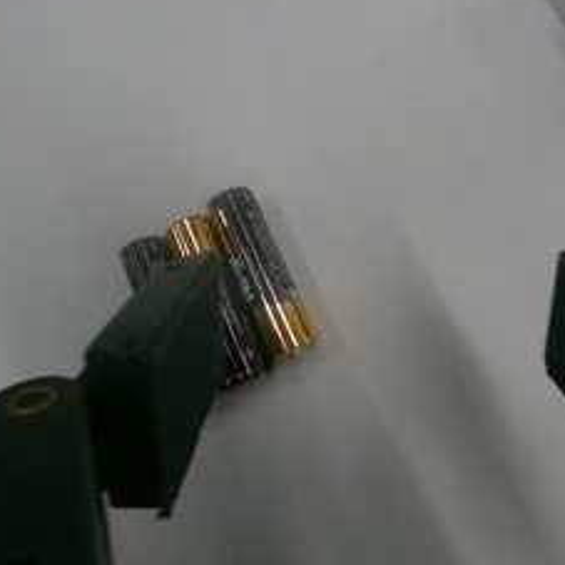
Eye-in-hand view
check: width of the battery at <282, 322> < 30 millimeters?
yes
how long the battery at <282, 322> in real life
around 50 millimeters
